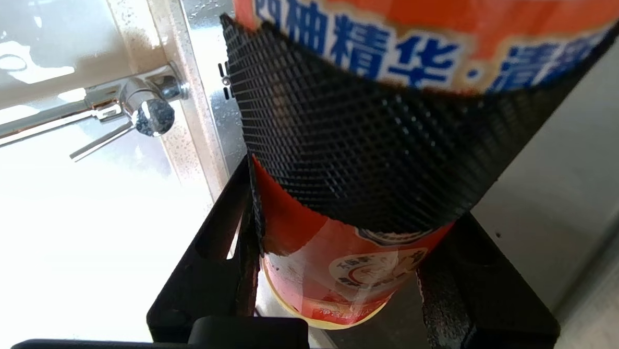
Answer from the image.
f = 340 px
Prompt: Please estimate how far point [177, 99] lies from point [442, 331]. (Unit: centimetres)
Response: 43.1 centimetres.

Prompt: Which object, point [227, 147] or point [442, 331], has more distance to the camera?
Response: Point [227, 147].

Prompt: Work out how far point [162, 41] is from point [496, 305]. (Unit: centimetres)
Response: 45.1 centimetres.

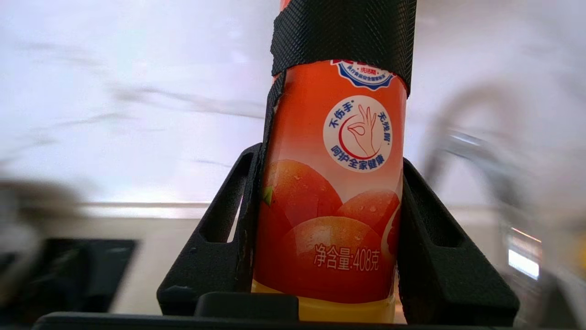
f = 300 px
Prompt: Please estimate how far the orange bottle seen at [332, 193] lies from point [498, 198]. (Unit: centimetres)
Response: 53.1 centimetres.

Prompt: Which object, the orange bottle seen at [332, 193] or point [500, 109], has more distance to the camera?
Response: Point [500, 109].

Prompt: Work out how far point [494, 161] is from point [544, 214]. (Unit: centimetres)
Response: 20.9 centimetres.

